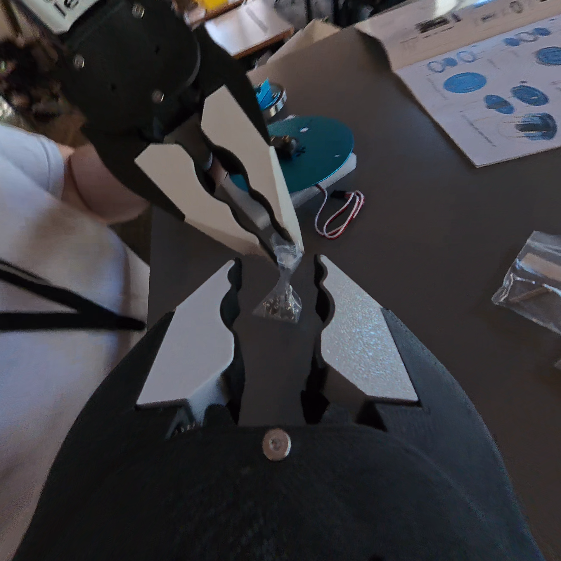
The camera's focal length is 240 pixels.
I'd like the distance from the camera to the surface at [238, 100]. Report lengths in centimetres.
=> 13.0
camera distance: the surface at [210, 60] less than the surface at [259, 549]? (yes/no)
=> No.
please estimate depth for the surface at [1, 503]
Report lengths in centimetres.
=> 13.4
is the surface at [305, 128] behind the surface at [437, 336] depth-wise
(yes/no)
=> Yes.
Estimate the camera's range to the surface at [20, 448]. Report lengths in centimetres.
=> 14.3
Report the point-to-point distance between the surface at [1, 503] and the surface at [437, 336]. Report lengths in centimetres.
=> 27.2
